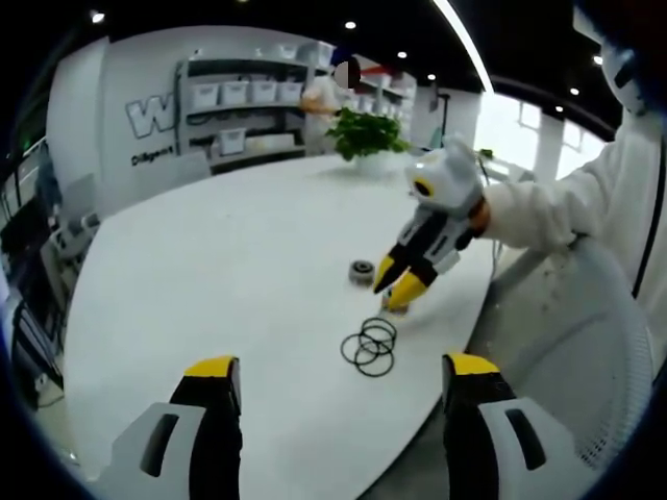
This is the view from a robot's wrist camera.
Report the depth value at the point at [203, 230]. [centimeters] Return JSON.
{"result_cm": 46.2}
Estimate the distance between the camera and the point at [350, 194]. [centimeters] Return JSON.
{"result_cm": 70.0}
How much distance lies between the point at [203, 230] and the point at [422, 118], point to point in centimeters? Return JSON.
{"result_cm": 554.7}
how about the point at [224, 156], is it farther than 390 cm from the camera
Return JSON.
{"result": false}
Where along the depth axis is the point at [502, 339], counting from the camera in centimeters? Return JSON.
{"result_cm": 22.7}
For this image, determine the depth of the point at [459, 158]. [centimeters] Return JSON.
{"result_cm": 18.1}
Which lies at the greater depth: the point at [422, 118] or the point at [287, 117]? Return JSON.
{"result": "point at [422, 118]"}
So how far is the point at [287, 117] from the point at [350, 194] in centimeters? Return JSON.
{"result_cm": 260.3}
